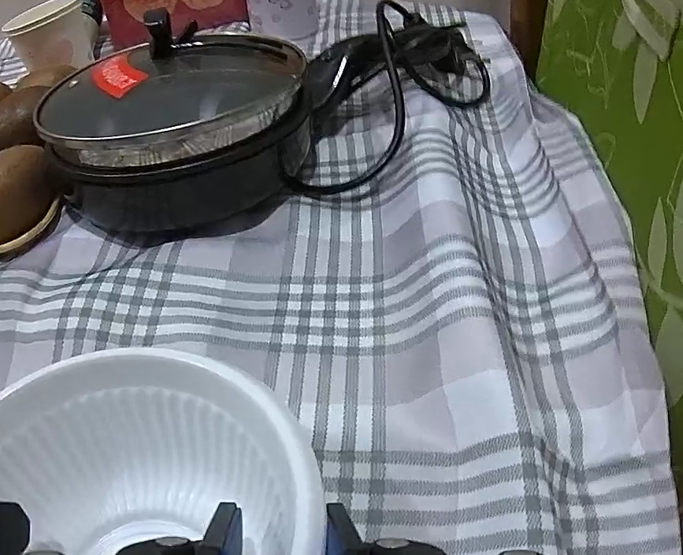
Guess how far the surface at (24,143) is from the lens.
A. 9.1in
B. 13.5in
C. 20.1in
B. 13.5in
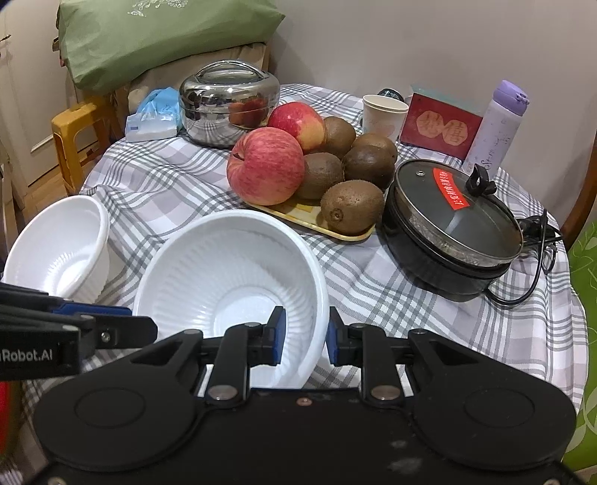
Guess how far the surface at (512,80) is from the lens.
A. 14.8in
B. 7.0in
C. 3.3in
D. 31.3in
A. 14.8in
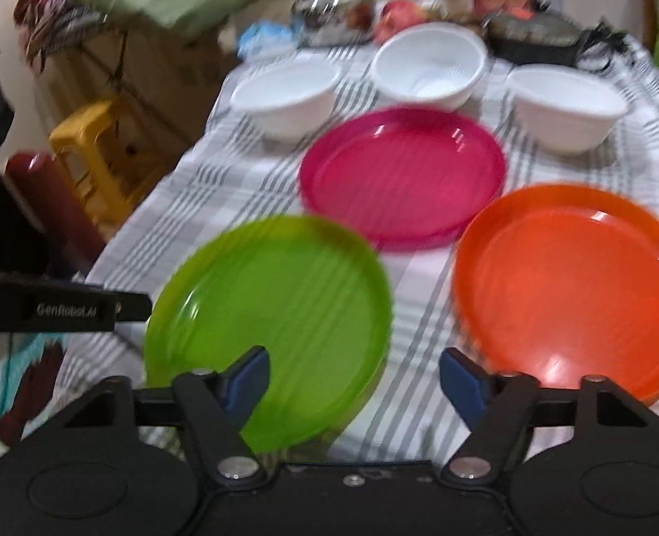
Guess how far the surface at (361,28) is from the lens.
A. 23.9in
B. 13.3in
A. 23.9in
